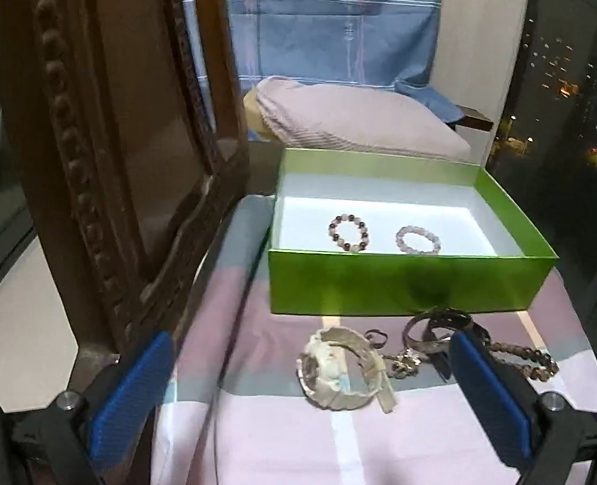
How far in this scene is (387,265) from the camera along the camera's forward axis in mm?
256

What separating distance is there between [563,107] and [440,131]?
2.345 feet

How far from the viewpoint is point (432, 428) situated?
0.676 ft

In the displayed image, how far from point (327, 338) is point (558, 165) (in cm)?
105.8

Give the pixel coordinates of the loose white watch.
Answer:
[343,370]

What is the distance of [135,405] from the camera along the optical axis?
0.078m

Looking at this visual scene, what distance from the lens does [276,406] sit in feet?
0.726

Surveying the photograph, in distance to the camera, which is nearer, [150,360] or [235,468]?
[150,360]

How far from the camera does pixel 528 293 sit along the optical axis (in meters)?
0.280

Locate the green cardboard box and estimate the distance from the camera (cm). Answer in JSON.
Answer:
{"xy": [408, 282], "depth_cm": 26.8}

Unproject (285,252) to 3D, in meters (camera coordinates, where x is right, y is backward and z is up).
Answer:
(-0.010, -0.250, -0.007)

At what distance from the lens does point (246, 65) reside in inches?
35.40

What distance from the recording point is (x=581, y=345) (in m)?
0.251

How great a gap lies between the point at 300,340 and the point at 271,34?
95.1 centimetres

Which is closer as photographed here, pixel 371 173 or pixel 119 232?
pixel 119 232

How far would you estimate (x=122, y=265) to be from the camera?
15.0 centimetres

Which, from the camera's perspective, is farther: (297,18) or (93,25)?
(297,18)

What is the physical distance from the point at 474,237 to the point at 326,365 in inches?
11.46

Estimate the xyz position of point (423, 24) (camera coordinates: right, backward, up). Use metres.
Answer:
(0.397, -0.858, 0.697)
